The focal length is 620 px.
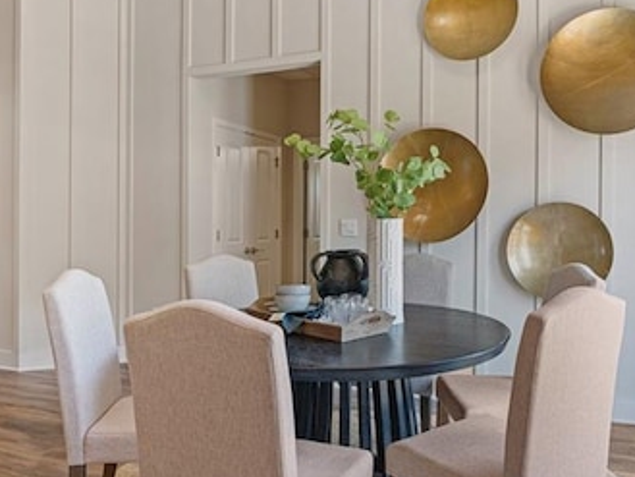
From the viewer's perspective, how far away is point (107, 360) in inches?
90.6

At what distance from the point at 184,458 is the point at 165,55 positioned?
13.1ft

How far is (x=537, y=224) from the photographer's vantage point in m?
3.48

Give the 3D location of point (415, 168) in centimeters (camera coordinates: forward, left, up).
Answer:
(229, -37, 26)

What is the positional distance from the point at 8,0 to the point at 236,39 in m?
1.77

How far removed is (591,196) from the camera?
3390 millimetres

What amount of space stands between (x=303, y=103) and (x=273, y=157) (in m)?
0.77

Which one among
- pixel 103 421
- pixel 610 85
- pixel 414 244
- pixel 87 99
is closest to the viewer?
pixel 103 421

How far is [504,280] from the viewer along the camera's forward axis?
3631 mm

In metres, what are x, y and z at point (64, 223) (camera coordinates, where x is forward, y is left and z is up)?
(4.96, 1.92, 0.12)

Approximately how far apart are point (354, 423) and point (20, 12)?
3846 mm

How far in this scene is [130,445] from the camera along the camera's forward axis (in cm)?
207

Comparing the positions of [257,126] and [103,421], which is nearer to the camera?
[103,421]

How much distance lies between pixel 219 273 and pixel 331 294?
31.9 inches

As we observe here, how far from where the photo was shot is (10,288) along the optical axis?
4.91 m

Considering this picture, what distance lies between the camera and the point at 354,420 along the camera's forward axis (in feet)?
11.2

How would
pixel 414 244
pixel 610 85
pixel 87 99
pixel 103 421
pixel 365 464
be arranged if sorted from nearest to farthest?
pixel 365 464 → pixel 103 421 → pixel 610 85 → pixel 414 244 → pixel 87 99

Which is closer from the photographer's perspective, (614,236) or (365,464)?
(365,464)

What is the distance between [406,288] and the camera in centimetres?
315

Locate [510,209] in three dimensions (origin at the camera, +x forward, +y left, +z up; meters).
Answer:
(3.60, -1.14, 0.17)

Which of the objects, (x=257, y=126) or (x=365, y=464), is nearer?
(x=365, y=464)

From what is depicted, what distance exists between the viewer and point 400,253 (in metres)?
2.41

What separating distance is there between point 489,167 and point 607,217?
0.72m
